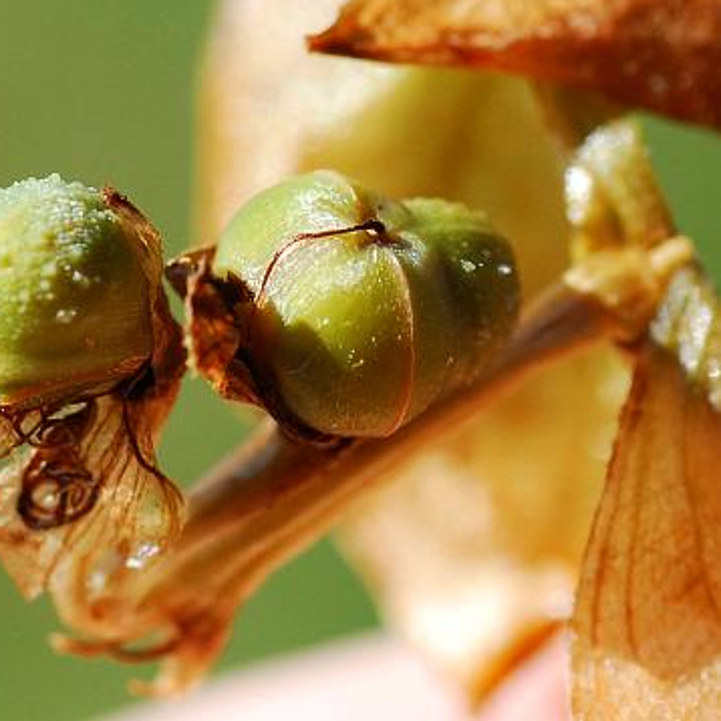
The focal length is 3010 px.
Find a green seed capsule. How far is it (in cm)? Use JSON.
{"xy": [365, 301], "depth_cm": 5.7}
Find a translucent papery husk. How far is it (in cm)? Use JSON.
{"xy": [83, 486], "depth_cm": 5.8}
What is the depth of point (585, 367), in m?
0.083
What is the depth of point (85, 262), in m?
0.055
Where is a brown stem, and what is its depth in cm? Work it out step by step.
Location: (329, 478)
Endpoints: (143, 603), (599, 305)
Apparent span = sqrt((599 - 143)^2 + (603 - 305)^2) = 545 px
Actual span: about 1.1 cm
Depth = focal length * actual span / apparent span = 3010 * 1.1 / 545 = 6.1 cm
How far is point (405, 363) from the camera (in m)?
0.057
